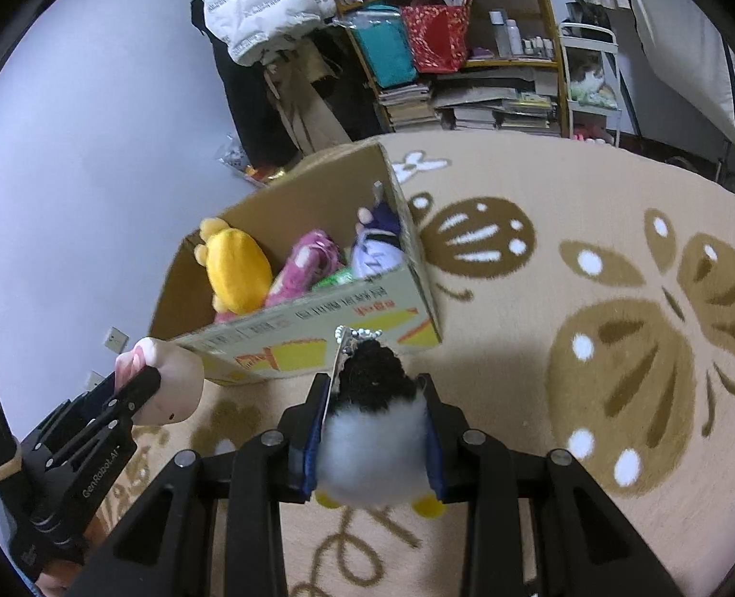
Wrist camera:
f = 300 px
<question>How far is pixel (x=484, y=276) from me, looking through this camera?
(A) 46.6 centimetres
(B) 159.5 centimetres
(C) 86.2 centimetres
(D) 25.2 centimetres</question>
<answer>(D)</answer>
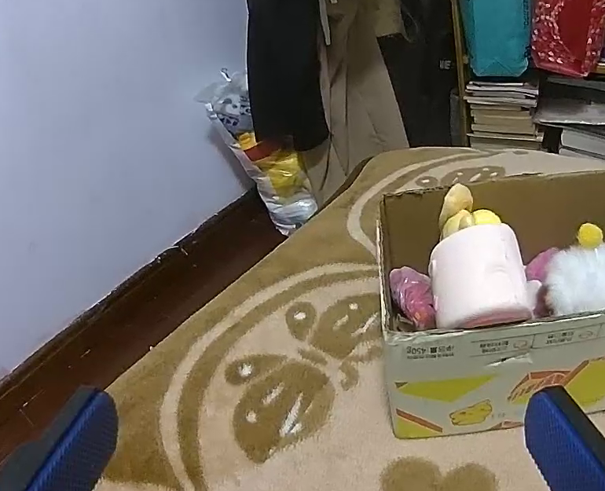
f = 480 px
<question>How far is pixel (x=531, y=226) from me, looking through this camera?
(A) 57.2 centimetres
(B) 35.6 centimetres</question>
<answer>(B)</answer>
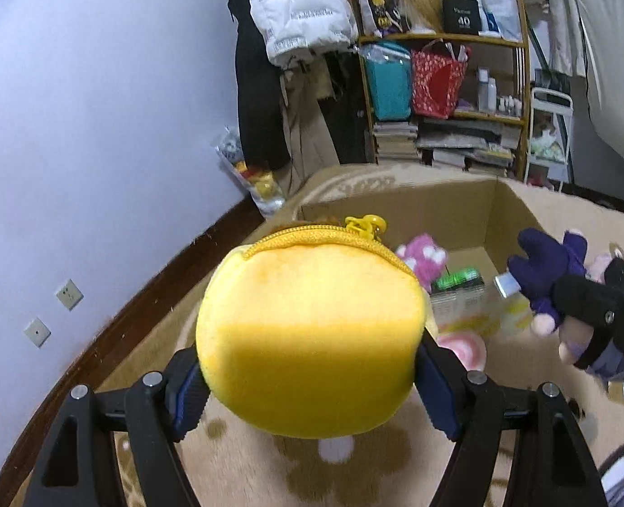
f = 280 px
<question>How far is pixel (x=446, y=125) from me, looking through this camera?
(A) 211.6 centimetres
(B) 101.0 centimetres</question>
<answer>(B)</answer>
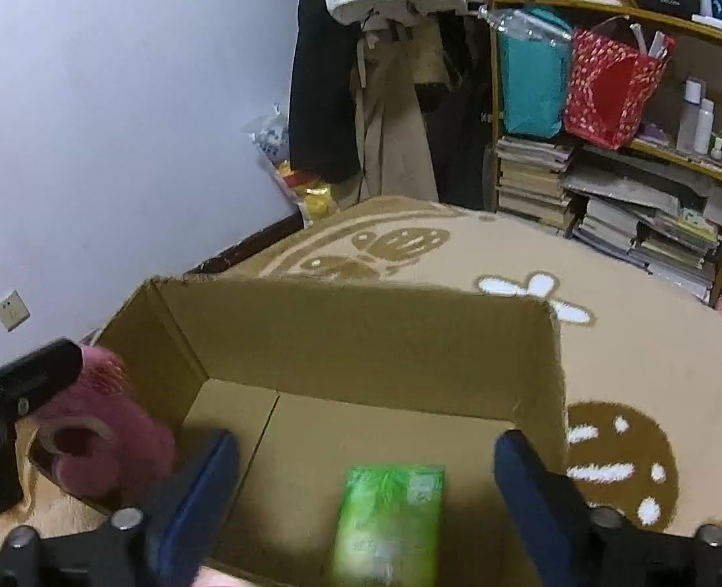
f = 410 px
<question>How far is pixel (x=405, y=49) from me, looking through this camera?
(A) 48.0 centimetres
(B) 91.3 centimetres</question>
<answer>(B)</answer>
